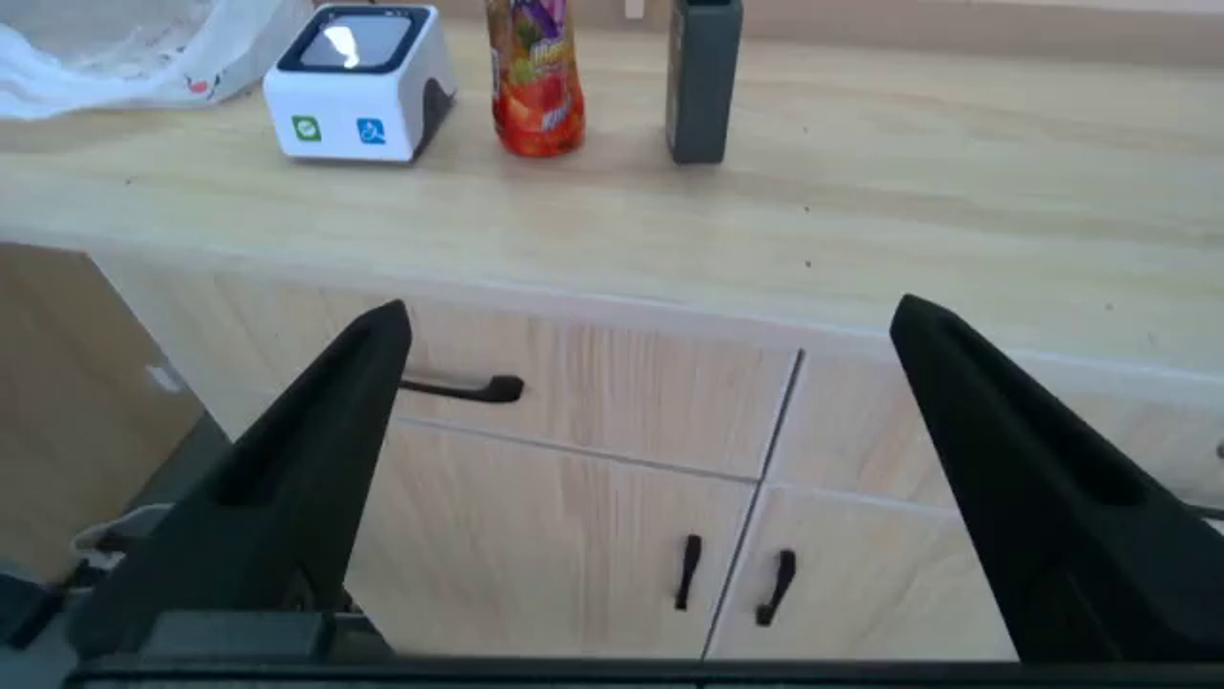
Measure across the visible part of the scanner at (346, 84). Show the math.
Actual size ≈ 13.1 cm
Edge pixels: (262, 84), (456, 84)
Size in the image = 456 - 262 = 194 px
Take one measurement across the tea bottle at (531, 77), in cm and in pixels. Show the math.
Actual size ≈ 5.5 cm
Edge pixels: (492, 80), (578, 75)
Size in the image = √((578 - 492)² + (80 - 75)²) = 86 px
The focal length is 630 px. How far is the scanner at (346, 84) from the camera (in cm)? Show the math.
Distance from the camera = focal length × actual size / size in the image = 630 × 13.1 / 194 = 42.5 cm
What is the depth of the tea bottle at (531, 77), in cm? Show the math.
Distance from the camera = focal length × actual size / size in the image = 630 × 5.5 / 86 = 40.3 cm
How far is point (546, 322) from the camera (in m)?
0.349
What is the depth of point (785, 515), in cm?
47.9
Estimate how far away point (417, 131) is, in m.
0.426
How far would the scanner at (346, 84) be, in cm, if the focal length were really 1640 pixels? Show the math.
Distance from the camera = focal length × actual size / size in the image = 1640 × 13.1 / 194 = 110.7 cm
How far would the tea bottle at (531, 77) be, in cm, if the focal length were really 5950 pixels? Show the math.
Distance from the camera = focal length × actual size / size in the image = 5950 × 5.5 / 86 = 380.5 cm
